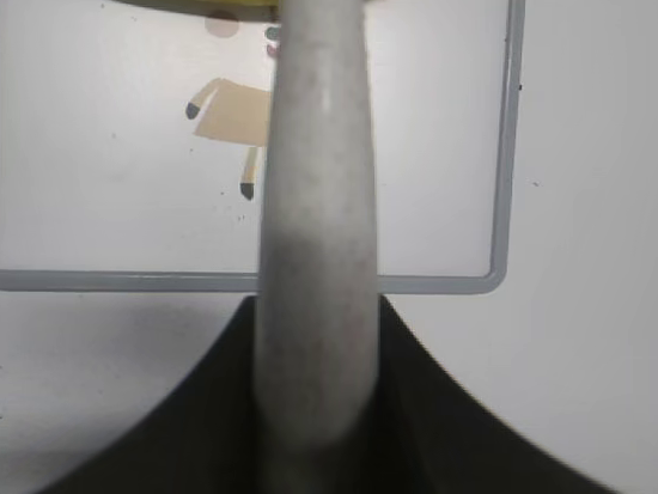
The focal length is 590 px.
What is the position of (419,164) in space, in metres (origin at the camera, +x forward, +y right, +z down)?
(0.256, 0.040, -0.036)

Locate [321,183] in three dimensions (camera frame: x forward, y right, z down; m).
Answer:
(0.081, -0.001, -0.009)

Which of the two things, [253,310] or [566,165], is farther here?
[566,165]

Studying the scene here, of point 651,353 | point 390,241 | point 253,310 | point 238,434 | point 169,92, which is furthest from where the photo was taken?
point 651,353

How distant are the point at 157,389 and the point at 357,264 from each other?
0.641ft

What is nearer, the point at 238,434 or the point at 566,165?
the point at 238,434

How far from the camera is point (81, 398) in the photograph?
0.248m

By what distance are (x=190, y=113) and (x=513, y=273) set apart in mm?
162

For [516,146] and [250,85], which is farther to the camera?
[516,146]

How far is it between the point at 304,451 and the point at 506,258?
207 millimetres

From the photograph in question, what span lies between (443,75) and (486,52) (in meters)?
0.022

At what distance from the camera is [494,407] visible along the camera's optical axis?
0.926ft

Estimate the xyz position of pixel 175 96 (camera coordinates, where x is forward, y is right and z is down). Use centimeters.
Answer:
(23.6, -6.2, -6.1)

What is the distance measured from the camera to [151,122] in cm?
23.5

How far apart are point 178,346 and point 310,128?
191mm

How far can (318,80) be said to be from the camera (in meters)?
0.081

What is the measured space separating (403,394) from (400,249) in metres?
0.178

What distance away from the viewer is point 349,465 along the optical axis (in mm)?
83

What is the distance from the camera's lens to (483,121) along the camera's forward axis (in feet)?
0.851

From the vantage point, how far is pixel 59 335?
244 millimetres

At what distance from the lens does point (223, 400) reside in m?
0.082

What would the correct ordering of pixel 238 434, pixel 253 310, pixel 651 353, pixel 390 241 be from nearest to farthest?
pixel 238 434, pixel 253 310, pixel 390 241, pixel 651 353

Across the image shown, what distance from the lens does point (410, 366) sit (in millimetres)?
91
